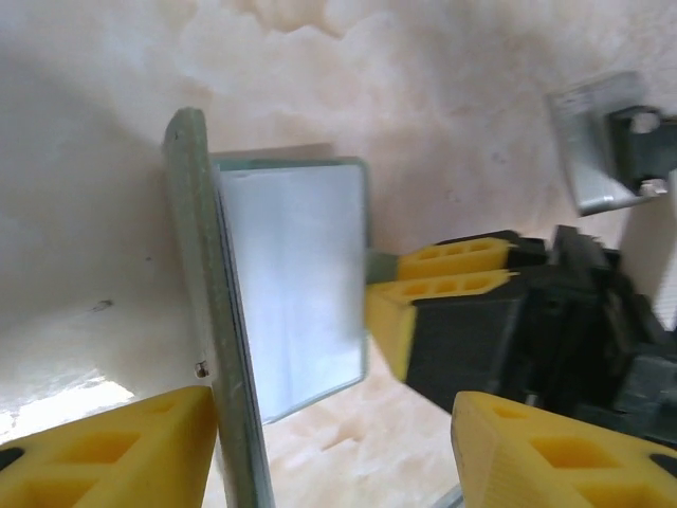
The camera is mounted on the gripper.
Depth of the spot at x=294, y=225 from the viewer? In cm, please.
15.2
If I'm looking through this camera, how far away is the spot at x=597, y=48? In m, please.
0.329
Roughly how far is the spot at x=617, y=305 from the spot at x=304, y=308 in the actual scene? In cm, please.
10.7
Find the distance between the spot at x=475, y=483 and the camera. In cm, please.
8.1
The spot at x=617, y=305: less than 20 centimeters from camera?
Yes
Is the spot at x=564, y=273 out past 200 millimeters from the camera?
No
